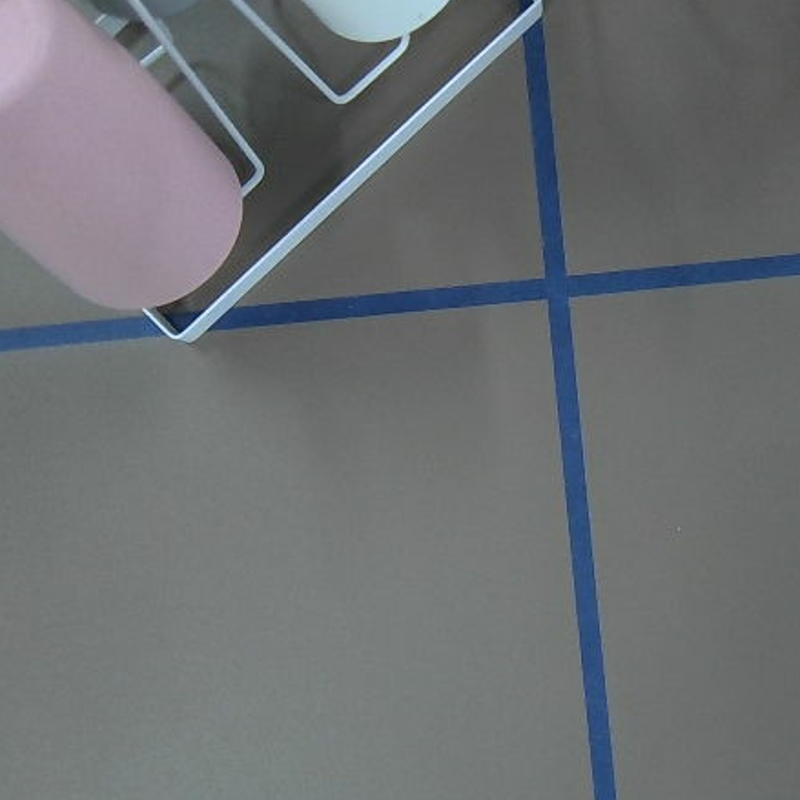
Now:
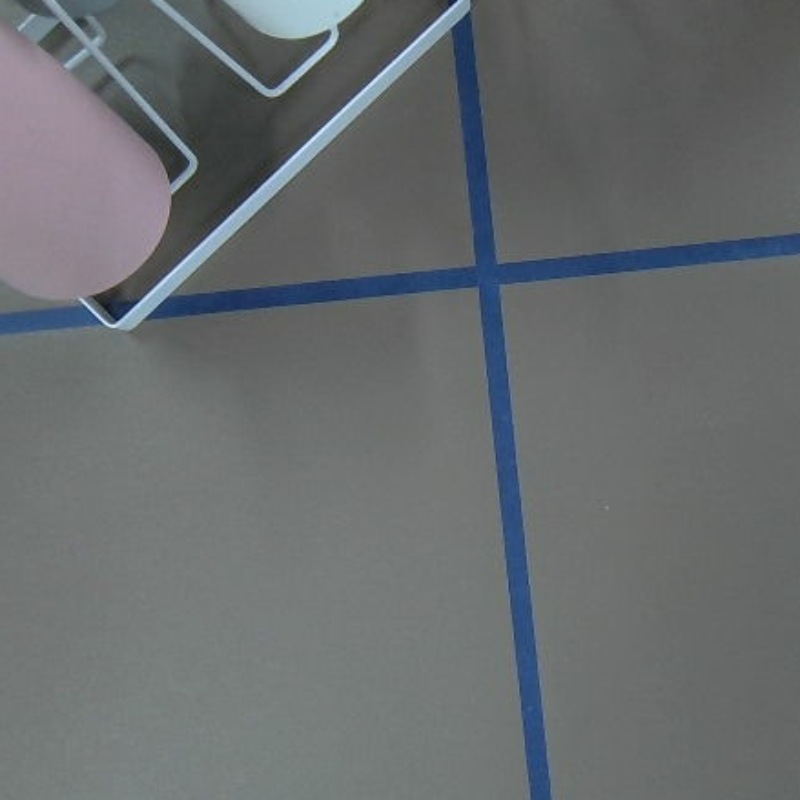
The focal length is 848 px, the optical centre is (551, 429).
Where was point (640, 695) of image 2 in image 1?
[711, 723]
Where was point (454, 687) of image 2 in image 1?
[518, 713]
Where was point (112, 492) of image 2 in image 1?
[170, 507]
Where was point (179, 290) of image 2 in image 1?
[242, 301]
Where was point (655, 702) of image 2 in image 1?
[726, 731]
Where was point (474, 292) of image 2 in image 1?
[543, 305]
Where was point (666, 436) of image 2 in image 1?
[739, 454]
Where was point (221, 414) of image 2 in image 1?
[283, 428]
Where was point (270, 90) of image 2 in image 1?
[339, 96]
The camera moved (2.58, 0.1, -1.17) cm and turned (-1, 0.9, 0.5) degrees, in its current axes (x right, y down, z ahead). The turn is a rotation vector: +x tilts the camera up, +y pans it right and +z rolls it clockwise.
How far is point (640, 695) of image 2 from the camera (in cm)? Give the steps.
In image 1: (711, 723)
Lens distortion: small
Without the rotation = (711, 723) rotated by (1, -0.9, -0.5) degrees = (699, 704)
Disparity in x = 699 − 640 = 59 px
Pixels from centre = 699 − 551 = 148 px
Depth = (focal length × move right − pixels from centre × move ahead) ÷ disparity = (848 × 2.58 − 148 × (-1.17)) ÷ 59 = (2187.84 − (-173.16)) ÷ 59 = 2361 ÷ 59 = 40.0 cm
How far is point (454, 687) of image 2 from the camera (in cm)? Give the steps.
In image 1: (518, 713)
Lens distortion: small
Without the rotation = (518, 713) rotated by (1, -0.9, -0.5) degrees = (507, 697)
Disparity in x = 507 − 454 = 53 px
Pixels from centre = 507 − 551 = -44 px
Depth = (focal length × move right − pixels from centre × move ahead) ÷ disparity = (848 × 2.58 − (-44) × (-1.17)) ÷ 53 = (2187.84 − 51.48) ÷ 53 = 2136.36 ÷ 53 = 40.3 cm
